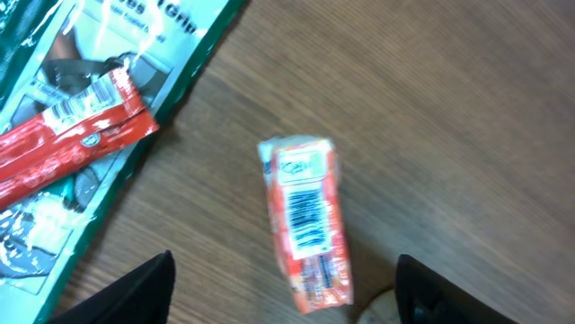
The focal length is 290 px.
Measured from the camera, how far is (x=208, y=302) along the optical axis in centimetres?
17.4

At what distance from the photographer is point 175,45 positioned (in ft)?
0.47

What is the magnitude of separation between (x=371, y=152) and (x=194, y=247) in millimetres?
119

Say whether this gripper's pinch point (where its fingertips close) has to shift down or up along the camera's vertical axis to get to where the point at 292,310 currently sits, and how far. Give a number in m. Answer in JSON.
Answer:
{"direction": "down", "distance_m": 0.059}

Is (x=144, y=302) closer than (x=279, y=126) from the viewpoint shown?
Yes

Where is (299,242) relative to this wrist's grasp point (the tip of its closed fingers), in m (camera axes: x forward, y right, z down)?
(0.008, 0.005, -0.006)

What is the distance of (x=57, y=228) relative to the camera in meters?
0.14

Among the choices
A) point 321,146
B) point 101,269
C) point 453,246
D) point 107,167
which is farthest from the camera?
point 453,246

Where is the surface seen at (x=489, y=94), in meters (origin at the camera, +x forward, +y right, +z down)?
(0.183, 0.130, -0.042)

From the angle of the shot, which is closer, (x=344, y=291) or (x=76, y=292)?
(x=344, y=291)

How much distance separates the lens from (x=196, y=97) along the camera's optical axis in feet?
0.52

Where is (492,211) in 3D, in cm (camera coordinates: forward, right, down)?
(19.4, 14.0, 3.4)

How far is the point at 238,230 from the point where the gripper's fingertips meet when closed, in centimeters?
8.1

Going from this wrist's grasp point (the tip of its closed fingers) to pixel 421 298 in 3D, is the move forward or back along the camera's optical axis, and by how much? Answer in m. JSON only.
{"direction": "back", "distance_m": 0.018}

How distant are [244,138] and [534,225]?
207 mm

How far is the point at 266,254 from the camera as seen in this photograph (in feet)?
0.58

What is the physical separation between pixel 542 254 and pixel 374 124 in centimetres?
15.8

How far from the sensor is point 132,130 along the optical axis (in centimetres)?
13.6

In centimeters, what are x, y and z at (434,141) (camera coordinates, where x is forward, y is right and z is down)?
(18.2, 9.4, -1.2)

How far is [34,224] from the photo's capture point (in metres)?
0.14

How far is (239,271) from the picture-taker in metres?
0.17

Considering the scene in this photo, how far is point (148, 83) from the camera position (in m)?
0.14

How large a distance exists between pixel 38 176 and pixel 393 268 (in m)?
0.20

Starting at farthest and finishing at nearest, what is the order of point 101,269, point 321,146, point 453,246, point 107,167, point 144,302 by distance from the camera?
1. point 453,246
2. point 101,269
3. point 107,167
4. point 321,146
5. point 144,302

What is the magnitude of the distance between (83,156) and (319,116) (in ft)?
0.40

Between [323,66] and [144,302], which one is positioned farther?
[323,66]

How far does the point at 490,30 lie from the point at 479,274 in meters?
0.16
